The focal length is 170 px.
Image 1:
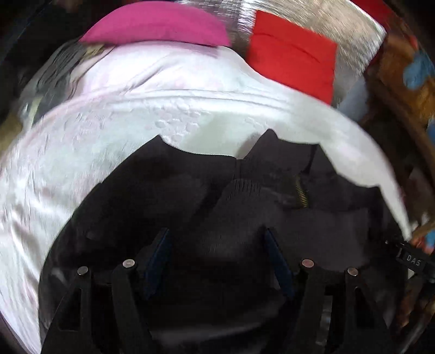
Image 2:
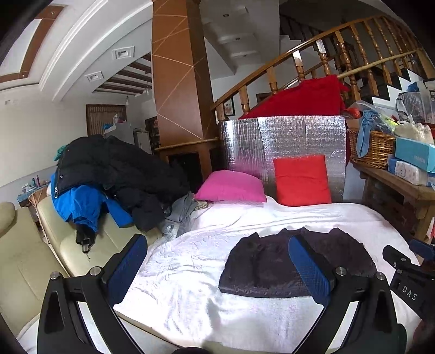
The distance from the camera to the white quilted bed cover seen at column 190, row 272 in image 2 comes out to fifty-six centimetres.
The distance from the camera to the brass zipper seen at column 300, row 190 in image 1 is seventeen centimetres.
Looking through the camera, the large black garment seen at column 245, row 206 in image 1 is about thirteen centimetres away.
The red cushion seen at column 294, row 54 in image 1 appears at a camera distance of forty-one centimetres.
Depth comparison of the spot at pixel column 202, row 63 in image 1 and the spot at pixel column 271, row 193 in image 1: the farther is the spot at pixel column 202, row 63 in image 1.
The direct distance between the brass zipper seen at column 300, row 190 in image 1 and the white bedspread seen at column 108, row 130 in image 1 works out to twenty-seven centimetres.
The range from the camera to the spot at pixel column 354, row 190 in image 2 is one hundred four centimetres.
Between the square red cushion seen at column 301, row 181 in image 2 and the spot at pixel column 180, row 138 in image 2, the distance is ninety-one centimetres.
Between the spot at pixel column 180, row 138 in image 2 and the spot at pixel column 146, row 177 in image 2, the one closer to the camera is the spot at pixel column 146, row 177 in image 2.
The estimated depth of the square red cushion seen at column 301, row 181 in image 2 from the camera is one hundred four centimetres.
